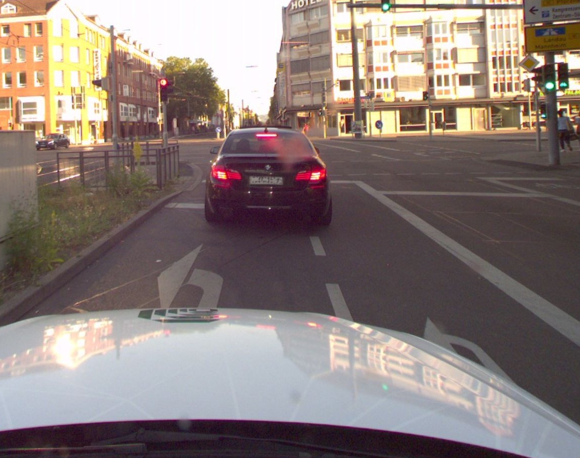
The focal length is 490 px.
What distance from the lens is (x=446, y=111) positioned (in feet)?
223

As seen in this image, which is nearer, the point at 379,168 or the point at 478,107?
the point at 379,168

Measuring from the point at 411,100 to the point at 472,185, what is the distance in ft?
164

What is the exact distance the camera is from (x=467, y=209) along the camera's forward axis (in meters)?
9.58

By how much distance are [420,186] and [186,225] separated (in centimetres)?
697

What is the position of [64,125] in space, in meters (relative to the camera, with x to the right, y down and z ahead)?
(-32.90, -14.16, 65.20)

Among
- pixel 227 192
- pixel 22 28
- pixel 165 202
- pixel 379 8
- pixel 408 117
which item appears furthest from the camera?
pixel 408 117

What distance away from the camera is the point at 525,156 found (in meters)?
21.5

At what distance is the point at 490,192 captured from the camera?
11.8m

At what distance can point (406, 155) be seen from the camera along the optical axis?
23732mm

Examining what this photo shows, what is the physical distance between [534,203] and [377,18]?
173 ft

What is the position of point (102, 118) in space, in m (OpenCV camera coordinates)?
(-27.29, -15.31, 66.44)

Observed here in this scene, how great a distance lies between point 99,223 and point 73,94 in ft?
186

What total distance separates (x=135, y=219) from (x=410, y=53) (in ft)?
191

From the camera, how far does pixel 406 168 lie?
1751cm

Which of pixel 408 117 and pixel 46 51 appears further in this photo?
pixel 408 117

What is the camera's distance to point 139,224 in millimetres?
7182

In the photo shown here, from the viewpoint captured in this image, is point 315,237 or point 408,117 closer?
point 315,237

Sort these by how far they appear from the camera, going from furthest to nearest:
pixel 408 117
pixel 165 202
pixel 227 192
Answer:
1. pixel 408 117
2. pixel 165 202
3. pixel 227 192

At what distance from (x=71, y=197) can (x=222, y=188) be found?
4.85m

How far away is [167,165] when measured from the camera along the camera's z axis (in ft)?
39.1

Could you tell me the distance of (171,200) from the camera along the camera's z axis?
9563mm

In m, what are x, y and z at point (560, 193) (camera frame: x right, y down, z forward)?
(5.41, -0.87, 11.89)
